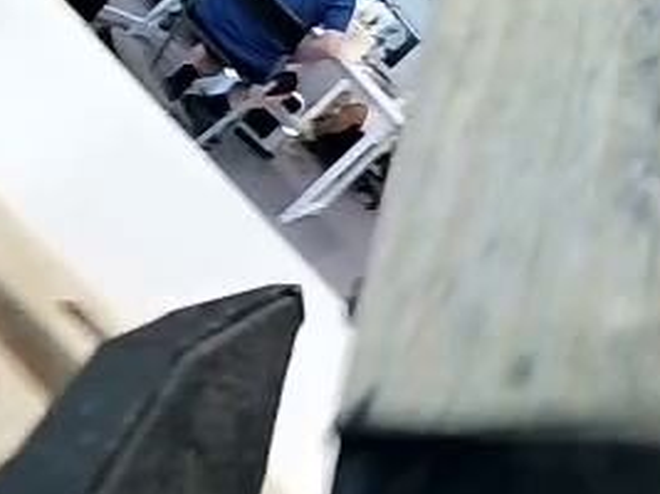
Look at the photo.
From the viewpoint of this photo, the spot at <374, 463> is 89 mm away.
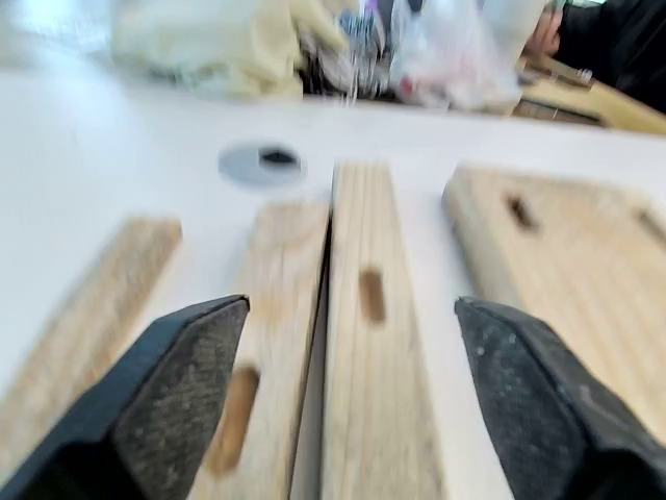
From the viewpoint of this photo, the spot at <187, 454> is 66 mm away.
